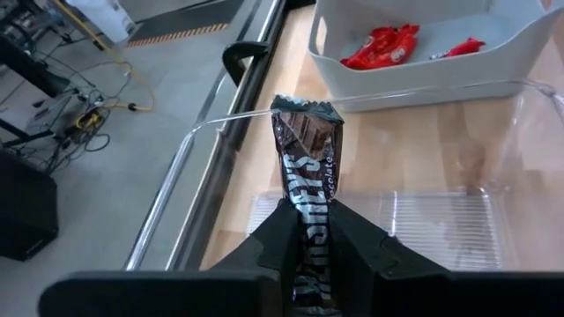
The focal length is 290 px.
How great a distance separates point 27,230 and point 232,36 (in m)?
1.892

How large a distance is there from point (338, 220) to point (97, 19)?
3887 mm

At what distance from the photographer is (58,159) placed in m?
2.282

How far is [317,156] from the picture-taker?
0.324 feet

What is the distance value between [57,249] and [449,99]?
2.135 m

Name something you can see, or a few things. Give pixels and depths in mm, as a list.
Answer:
- dark brown candy bar (307, 180): 97 mm

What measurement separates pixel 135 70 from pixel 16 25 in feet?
5.732

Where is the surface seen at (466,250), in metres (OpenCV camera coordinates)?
(0.130, 0.064, 0.202)

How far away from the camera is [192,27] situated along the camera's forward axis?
271.5 centimetres

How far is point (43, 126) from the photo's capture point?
257.6cm

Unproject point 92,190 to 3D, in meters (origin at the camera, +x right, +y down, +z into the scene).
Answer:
(-1.275, 0.196, 1.875)

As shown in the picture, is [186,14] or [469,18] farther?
[186,14]

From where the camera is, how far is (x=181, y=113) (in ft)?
6.501

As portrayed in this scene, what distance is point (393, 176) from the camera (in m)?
0.254

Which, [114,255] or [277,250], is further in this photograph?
[114,255]

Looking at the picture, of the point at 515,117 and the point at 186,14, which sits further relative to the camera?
the point at 186,14

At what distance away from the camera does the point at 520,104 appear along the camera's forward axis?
0.809ft

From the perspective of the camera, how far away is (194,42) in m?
2.520
